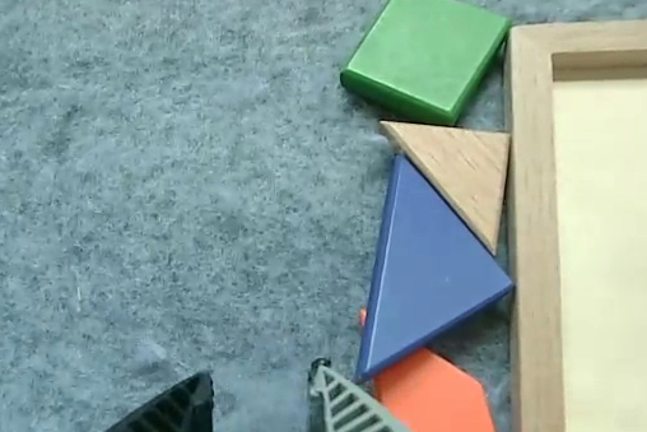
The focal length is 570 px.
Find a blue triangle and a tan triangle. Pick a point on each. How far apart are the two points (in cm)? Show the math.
Blue triangle: pixel (426, 273), depth ≈ 14.3 cm
Tan triangle: pixel (465, 170), depth ≈ 15.0 cm
Offset in the image plane ≈ 3.0 cm
Depth offset = 15.0 − 14.3 = 0.7 cm
Distance = √(offset in the image plane² + depth offset²) = √(3.0² + 0.7²) = 3.1 cm
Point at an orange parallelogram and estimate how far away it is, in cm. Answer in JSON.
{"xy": [457, 423], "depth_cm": 13.5}
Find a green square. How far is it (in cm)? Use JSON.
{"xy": [426, 47], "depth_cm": 16.0}
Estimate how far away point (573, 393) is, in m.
0.139
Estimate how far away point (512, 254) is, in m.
0.147
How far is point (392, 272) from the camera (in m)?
0.143
